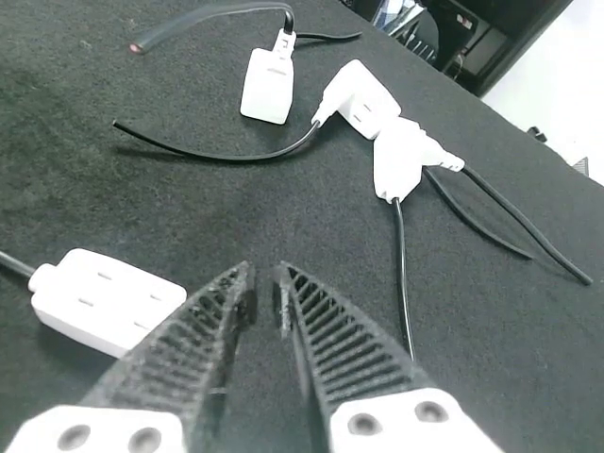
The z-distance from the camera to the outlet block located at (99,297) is 159 millimeters.
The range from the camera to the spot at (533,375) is 237 millimeters.
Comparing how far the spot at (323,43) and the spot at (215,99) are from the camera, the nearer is the spot at (215,99).
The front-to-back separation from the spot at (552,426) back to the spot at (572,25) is 927 millimeters.
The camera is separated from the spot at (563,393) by 237 millimeters.
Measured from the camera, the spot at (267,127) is 271 millimeters away.
